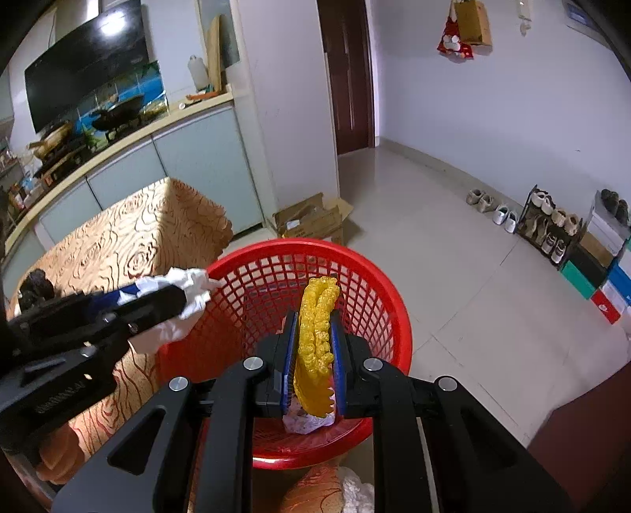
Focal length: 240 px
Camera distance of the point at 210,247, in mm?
Close to 587 mm.
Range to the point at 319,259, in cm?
The camera is 24.7 cm from the point at 319,259.
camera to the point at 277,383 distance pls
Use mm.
The point at 277,383 sits about 70 mm away.
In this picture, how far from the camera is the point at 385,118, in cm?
It's 189.1 cm away.
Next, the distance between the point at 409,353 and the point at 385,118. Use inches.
~89.9 in
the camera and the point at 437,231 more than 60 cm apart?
yep
